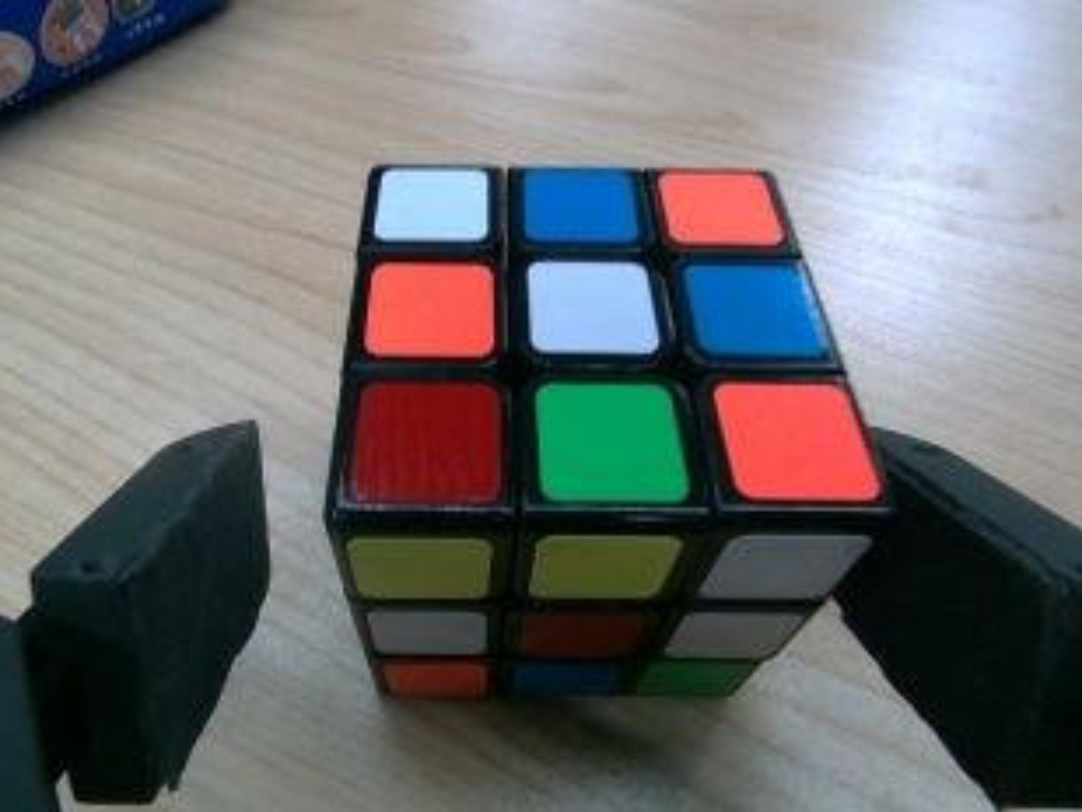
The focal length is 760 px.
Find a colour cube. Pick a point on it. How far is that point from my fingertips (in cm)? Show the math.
Where the fingertips would meet: at (541, 464), depth ≈ 11.2 cm
Colour cube: at (611, 502), depth ≈ 6.4 cm
Forward = object depth - fingertip depth = 6.4 - 11.2 = -4.8 cm
Right of the fingertips ≈ 0.2 cm
Down from the fingertips ≈ 0.0 cm
Total distance = √(forward² + right² + down²) = √((-4.8)² + 0.2² + 0.0²) = 4.8 cm
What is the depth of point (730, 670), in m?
0.103
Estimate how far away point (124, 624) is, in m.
0.061
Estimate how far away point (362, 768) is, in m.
0.112
